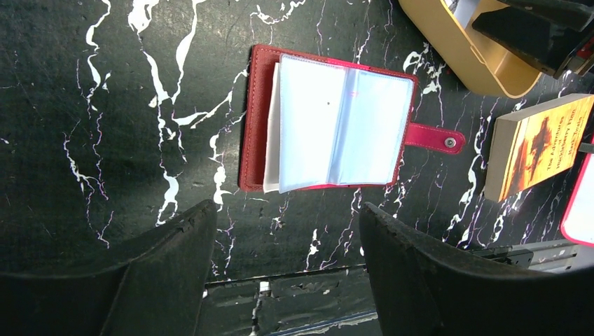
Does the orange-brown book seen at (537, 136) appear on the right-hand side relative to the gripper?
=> Yes.
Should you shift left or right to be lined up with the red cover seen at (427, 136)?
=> Right.
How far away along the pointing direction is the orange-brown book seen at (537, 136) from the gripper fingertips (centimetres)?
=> About 19 centimetres along the axis.
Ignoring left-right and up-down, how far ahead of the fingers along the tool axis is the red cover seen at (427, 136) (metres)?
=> 0.13 metres ahead.
